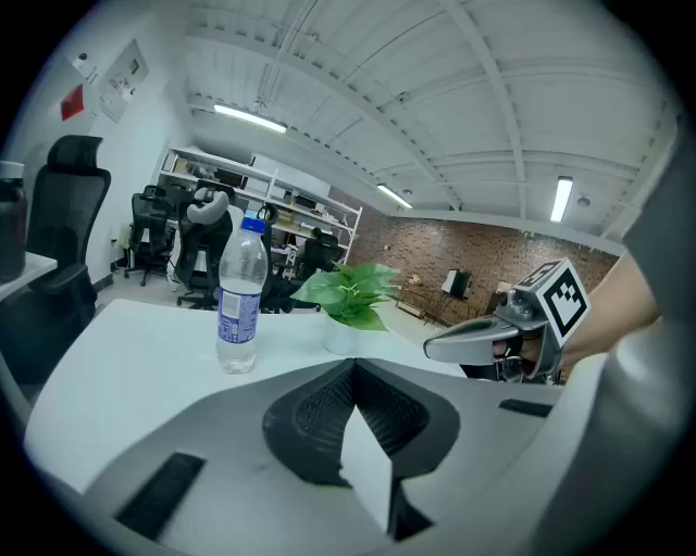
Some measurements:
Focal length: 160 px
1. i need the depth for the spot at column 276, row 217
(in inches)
45.5 in.
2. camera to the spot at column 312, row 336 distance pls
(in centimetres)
39.7 cm.
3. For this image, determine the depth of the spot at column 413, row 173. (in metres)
2.969 m.
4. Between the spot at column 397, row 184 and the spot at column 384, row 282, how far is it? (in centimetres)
422.3 cm.
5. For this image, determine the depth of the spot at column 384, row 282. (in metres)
0.268 m.
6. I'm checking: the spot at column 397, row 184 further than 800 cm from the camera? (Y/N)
N.
